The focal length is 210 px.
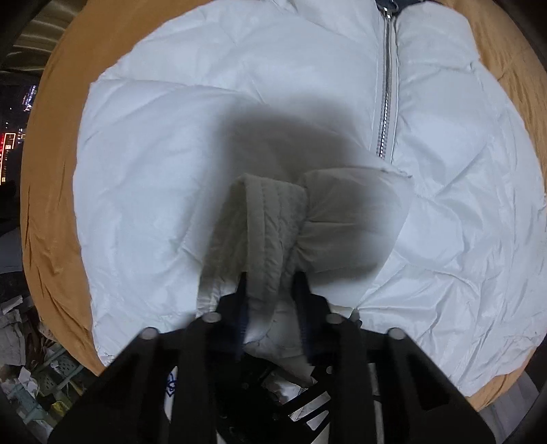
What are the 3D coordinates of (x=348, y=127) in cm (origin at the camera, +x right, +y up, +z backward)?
(5.3, 6.7, -12.5)

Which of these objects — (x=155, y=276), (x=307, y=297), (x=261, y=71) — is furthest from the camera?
(x=155, y=276)

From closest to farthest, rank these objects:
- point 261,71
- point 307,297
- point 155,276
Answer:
point 307,297 → point 261,71 → point 155,276

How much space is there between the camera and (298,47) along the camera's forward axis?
119 millimetres

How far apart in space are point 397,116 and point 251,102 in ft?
0.35

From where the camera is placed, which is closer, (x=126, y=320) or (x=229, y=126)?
(x=229, y=126)

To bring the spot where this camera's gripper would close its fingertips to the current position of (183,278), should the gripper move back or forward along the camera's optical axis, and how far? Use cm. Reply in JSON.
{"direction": "forward", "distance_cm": 2.6}

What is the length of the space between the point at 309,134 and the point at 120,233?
18.1 cm

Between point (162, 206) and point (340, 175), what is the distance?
5.13 inches

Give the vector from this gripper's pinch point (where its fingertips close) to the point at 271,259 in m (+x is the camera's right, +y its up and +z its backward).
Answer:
(0.000, 0.020, 0.022)

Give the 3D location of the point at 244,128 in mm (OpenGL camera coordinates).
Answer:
(-18, 68, -135)

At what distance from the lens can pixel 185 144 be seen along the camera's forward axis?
14.1cm

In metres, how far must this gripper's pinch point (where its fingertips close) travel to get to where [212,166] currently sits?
0.09

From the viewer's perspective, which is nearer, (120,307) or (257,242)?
(257,242)

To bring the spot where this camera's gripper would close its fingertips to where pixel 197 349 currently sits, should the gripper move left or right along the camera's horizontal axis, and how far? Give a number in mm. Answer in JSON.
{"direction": "left", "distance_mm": 27}

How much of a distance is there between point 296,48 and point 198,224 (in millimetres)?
156

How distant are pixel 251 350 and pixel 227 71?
20.6 cm

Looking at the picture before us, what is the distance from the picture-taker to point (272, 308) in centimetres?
11.1

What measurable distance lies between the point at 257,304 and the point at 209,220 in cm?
7.0

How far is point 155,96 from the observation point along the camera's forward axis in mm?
138

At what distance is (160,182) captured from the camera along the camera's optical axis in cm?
14.8

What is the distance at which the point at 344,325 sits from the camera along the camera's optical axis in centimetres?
7.4

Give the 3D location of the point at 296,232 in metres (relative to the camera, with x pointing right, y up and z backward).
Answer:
(0.014, -0.003, -0.113)

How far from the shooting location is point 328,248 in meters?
0.12

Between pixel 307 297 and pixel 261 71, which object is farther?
pixel 261 71

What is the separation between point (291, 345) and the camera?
4.74 inches

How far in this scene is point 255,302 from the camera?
0.354 ft
